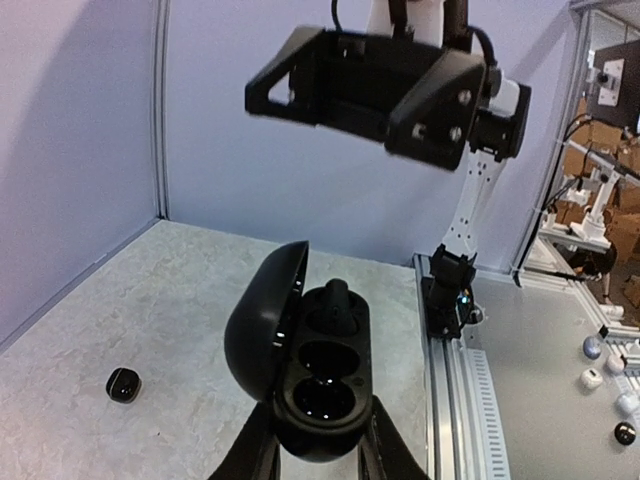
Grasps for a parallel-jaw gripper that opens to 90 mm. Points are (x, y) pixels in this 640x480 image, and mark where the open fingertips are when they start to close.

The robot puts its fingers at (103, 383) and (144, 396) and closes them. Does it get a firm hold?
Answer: Yes

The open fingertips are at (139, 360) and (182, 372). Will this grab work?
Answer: No

